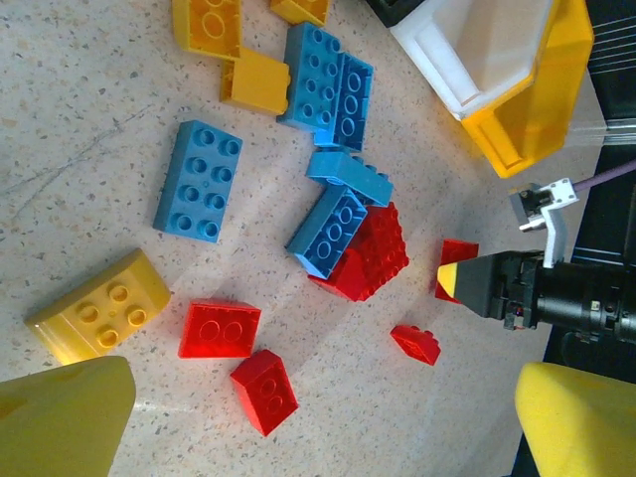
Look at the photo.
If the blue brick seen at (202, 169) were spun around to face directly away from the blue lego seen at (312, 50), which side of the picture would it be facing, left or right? left
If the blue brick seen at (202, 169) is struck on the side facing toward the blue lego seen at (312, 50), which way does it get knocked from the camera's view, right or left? left
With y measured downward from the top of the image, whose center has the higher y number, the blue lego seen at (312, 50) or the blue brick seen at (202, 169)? the blue brick
